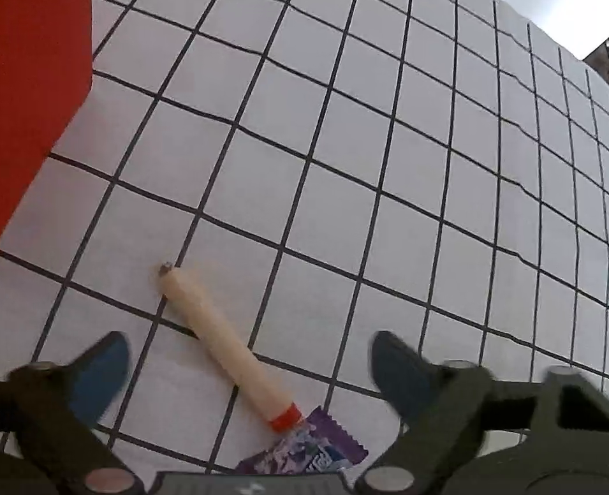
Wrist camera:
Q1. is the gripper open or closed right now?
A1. The gripper is open, with a wide gap between its two fingers.

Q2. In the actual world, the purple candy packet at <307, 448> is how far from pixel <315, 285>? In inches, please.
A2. 2.7 inches.

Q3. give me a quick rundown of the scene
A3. A white surface with a black grid pattern fills most of the view. A tan stick with a red end lies next to a shiny purple packet near the bottom, and part of something red shows at the upper left. The dark fingers of the gripper are at the bottom left and right.

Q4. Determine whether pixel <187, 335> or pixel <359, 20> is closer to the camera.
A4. Pixel <187, 335>.

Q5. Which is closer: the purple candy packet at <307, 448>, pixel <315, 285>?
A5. The purple candy packet at <307, 448>.

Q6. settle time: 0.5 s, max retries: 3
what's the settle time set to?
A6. The settle time is 0.5 s.

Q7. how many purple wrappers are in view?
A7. There is one purple wrapper.

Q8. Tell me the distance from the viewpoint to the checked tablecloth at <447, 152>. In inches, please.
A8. 10.0 inches.

